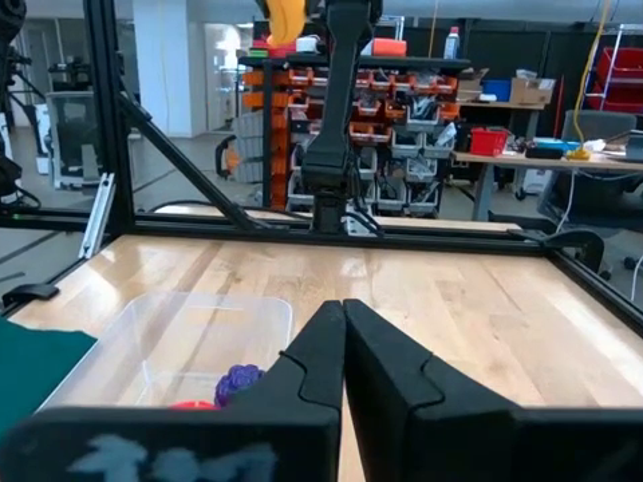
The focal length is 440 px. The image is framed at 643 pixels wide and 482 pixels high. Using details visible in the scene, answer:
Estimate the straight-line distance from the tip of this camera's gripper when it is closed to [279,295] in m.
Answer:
0.452

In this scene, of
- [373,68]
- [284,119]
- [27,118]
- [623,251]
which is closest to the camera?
[373,68]

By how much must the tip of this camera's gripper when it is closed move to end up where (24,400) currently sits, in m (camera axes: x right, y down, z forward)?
(-0.247, 0.112, 0.230)

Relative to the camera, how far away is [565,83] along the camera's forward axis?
3.646 m

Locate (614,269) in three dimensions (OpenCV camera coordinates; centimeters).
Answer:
(186.7, 18.5, 286.3)

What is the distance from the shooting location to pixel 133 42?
4.731 meters

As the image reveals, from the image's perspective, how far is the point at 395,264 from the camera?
2.201 ft

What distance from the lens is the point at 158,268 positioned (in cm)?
60.8

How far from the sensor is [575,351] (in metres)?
0.470

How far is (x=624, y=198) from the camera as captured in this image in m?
2.709

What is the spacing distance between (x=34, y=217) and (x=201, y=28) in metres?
4.708

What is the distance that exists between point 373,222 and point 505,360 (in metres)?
0.357

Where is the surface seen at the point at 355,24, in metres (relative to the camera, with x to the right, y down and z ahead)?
(0.051, -0.330, 0.667)

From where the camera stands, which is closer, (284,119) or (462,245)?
(462,245)

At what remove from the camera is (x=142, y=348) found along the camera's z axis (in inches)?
16.23

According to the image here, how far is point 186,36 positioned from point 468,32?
295.3 centimetres

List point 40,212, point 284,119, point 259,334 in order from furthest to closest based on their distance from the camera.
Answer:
point 284,119
point 40,212
point 259,334

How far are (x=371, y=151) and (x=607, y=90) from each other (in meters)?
2.582

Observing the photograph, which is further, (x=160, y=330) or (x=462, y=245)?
(x=462, y=245)

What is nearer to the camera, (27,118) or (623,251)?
(623,251)

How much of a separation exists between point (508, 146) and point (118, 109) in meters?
2.210

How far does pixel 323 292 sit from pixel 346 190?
0.683 ft

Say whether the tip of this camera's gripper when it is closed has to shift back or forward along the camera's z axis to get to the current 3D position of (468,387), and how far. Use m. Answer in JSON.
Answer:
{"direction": "back", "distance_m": 0.046}

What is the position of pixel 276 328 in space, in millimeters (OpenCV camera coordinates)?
(-43, 83, 409)

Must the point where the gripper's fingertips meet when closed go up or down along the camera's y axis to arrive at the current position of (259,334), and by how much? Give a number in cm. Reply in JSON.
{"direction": "down", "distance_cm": 6.8}

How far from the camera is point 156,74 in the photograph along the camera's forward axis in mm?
4805

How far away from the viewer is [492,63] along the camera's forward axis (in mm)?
3595
